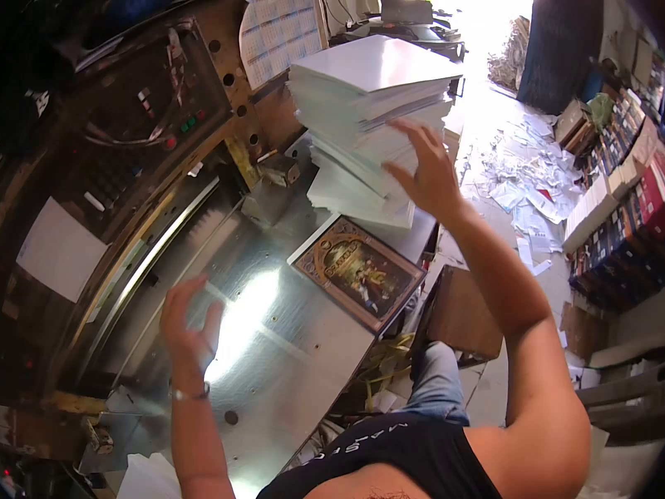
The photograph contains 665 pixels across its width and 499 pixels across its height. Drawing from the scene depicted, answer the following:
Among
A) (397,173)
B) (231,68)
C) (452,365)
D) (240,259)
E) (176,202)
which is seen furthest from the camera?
(240,259)

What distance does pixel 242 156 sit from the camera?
0.61 m

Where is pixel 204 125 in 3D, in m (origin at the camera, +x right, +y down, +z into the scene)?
(-0.241, -0.238, 0.408)

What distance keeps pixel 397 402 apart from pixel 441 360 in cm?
63.9

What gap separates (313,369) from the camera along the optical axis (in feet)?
3.47

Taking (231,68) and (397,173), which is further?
(231,68)

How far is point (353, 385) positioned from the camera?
1.16 metres

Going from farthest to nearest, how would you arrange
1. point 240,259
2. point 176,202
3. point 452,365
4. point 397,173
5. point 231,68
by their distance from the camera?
point 240,259
point 452,365
point 176,202
point 231,68
point 397,173

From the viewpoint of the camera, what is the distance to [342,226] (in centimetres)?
71.1

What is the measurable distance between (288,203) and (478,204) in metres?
1.40

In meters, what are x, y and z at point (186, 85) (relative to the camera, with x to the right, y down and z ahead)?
(-0.245, -0.283, 0.321)

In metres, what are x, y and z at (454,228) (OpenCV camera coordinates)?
(0.176, -0.029, 0.341)

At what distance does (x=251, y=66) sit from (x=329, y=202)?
43.2 centimetres

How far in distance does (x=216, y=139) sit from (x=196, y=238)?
56.9 centimetres

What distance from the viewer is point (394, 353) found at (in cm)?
121.8

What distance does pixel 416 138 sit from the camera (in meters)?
0.31

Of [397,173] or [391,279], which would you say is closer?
[397,173]

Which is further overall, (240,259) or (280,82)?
(240,259)

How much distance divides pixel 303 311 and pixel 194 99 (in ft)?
1.78

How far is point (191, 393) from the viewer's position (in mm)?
283

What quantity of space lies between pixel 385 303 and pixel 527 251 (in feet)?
4.36

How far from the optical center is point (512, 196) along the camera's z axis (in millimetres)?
1484

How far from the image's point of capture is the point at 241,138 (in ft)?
1.84
